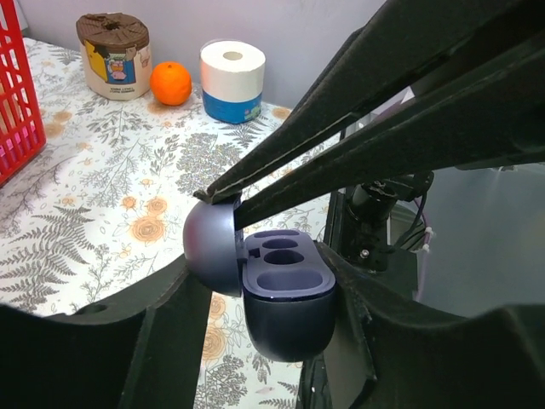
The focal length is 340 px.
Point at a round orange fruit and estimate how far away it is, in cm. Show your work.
Pixel: (171, 83)
Edges: (171, 61), (171, 106)
Apparent size = 106 - 61 = 45 px
Physical size: about 7.7 cm
Distance = focal length * physical size / apparent size = 340 * 7.7 / 45 = 58.2 cm
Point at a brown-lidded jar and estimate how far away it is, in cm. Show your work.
Pixel: (112, 55)
Edges: (82, 59), (149, 53)
Apparent size = sqrt((149 - 82)^2 + (59 - 53)^2) = 67 px
Physical size: about 11.4 cm
Distance = focal length * physical size / apparent size = 340 * 11.4 / 67 = 57.9 cm
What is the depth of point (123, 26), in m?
0.573
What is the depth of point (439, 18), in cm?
6.0
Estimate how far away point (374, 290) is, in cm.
9.2
